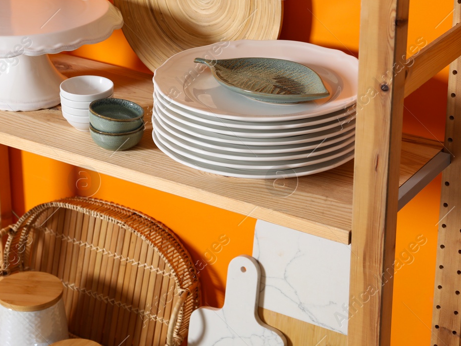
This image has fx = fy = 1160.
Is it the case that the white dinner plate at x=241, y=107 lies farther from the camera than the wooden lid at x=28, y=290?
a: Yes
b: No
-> b
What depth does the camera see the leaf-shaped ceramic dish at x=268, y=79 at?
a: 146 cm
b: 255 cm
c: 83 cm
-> a
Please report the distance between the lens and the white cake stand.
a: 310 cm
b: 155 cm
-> b
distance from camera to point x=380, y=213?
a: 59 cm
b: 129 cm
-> b
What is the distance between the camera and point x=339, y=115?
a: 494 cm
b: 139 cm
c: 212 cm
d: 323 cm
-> b
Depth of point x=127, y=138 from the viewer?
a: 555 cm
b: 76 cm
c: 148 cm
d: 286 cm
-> c
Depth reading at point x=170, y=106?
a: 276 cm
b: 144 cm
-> b
